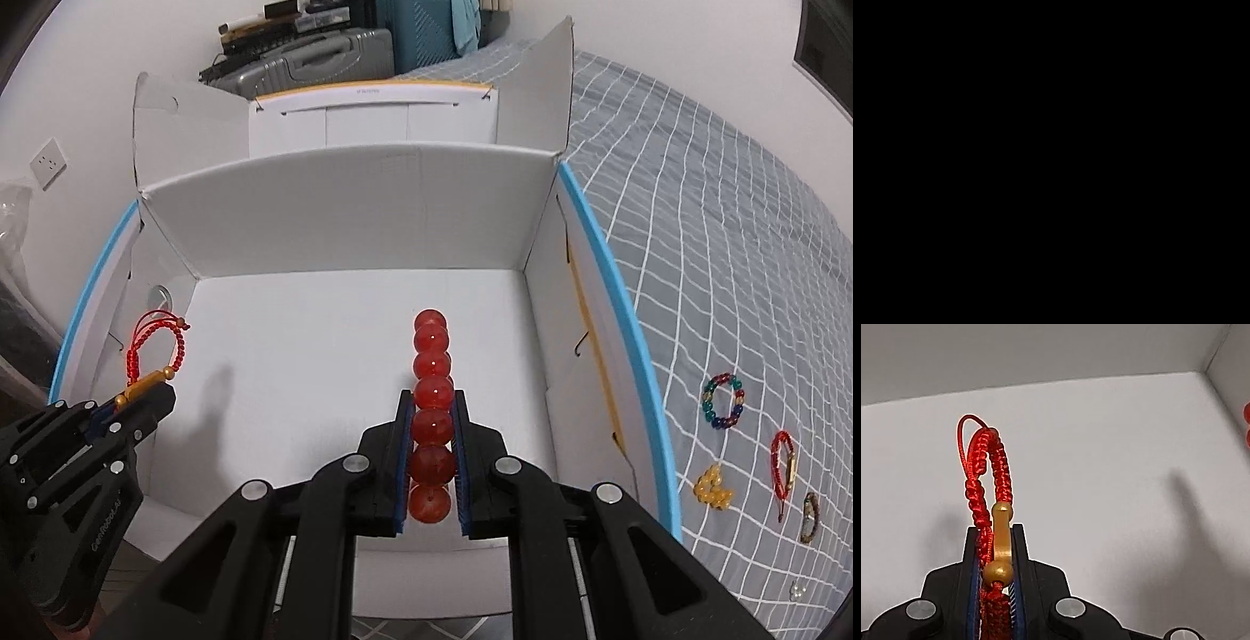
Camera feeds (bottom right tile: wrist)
Measured from the camera, the closer of the open white cardboard box at (996, 340) and the spot at pixel (868, 530) is the spot at pixel (868, 530).
Checking the spot at pixel (1239, 548) against the spot at pixel (888, 506), the farther from the camera turns out to be the spot at pixel (1239, 548).
The straight-line distance between the open white cardboard box at (996, 340) and the spot at pixel (1218, 504) is 196 mm.
